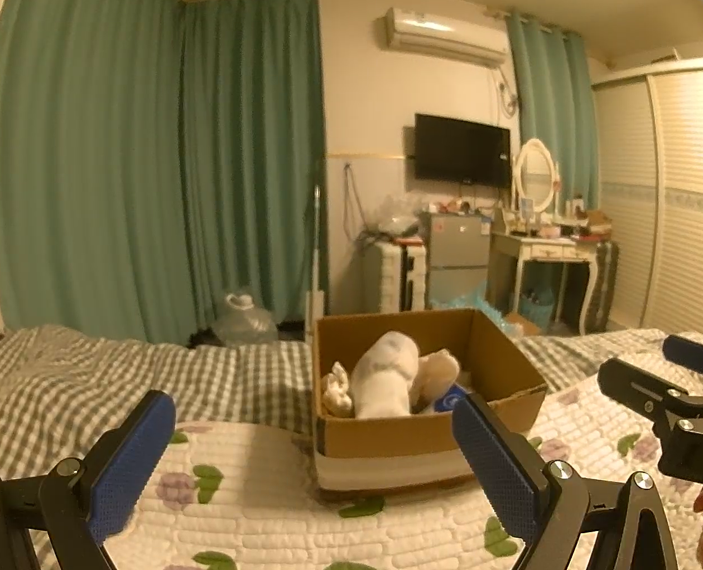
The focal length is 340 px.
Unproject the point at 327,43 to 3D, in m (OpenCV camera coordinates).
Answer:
(-0.104, -1.589, 1.857)

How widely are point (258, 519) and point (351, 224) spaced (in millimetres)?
1992

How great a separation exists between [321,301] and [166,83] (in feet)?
5.419

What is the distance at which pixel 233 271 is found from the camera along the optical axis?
7.001 ft

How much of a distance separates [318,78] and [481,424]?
7.484 ft

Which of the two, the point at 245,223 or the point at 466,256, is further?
the point at 245,223

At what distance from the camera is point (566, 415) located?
0.379 meters

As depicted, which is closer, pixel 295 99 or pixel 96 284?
pixel 96 284

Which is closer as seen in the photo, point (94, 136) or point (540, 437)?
point (540, 437)

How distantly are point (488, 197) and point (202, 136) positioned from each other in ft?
6.312

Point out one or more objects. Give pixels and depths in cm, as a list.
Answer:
- flowered quilt (286,537): 23.8 cm
- rolled white sock (383,379): 31.5 cm
- grey checked blanket (62,380): 32.4 cm
- cardboard box (425,434): 25.5 cm

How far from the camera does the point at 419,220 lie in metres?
1.886

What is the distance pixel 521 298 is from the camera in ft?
6.676

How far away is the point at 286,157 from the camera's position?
205.3cm

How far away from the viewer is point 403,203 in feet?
6.547

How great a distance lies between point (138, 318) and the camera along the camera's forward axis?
1313mm

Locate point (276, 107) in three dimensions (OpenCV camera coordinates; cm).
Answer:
(-44.8, -114.4, 195.6)

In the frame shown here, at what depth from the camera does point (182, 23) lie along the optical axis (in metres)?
1.602
